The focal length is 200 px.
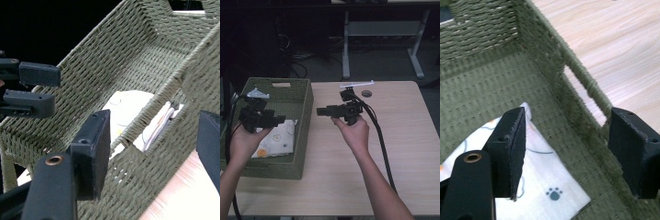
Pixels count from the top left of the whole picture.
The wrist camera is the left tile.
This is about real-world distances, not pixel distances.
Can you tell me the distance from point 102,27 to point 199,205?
1.178 ft

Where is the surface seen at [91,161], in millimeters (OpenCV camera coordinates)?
(-7, 19, 74)

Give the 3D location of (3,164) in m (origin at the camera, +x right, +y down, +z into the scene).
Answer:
(-0.153, 0.079, 0.308)

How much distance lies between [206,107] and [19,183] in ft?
1.379

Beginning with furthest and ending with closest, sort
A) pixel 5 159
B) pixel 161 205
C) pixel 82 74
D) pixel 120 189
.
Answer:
pixel 82 74 → pixel 5 159 → pixel 161 205 → pixel 120 189

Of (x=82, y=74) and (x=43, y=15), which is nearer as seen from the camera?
(x=82, y=74)

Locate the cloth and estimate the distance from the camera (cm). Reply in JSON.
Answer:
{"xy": [127, 103], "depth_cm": 35.5}

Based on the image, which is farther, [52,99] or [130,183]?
[130,183]

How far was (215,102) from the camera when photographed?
0.816ft

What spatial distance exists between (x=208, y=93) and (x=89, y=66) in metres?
0.262

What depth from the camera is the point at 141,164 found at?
22.5cm

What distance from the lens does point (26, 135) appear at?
16.53 inches

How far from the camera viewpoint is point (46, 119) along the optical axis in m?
0.427

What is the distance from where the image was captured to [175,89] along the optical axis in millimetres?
205

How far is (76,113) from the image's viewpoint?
45.5cm

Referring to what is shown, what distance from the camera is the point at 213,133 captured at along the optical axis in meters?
0.082

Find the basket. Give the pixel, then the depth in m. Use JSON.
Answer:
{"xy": [147, 60], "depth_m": 0.447}

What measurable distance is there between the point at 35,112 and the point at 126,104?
19.0 centimetres

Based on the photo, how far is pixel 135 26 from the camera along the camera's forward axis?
441 millimetres
